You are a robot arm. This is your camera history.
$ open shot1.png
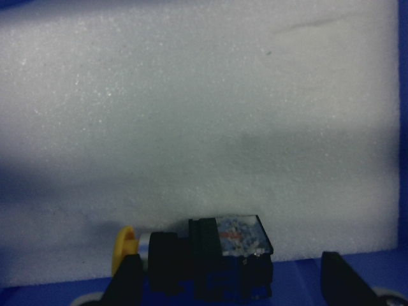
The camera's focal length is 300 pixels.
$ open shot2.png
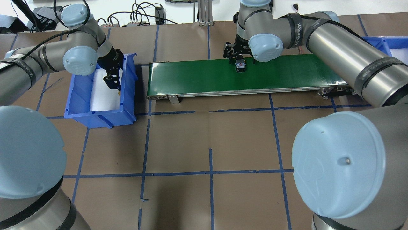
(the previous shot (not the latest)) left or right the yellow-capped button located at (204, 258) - Left.
